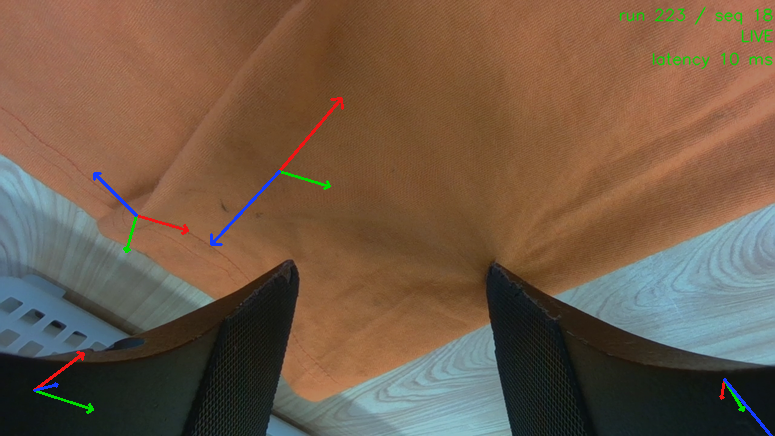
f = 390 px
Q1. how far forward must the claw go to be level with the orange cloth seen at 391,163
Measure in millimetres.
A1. 11 mm.

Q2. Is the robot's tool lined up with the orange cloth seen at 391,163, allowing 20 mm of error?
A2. No.

